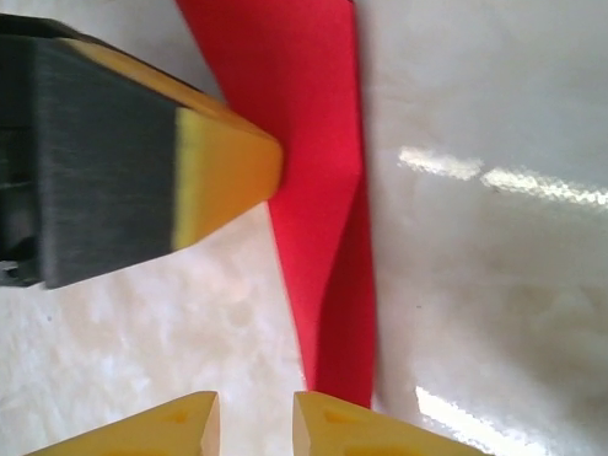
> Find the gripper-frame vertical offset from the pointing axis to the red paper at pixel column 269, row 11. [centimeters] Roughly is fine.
Up 7 centimeters
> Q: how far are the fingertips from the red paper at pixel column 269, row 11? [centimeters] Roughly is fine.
Roughly 11 centimeters
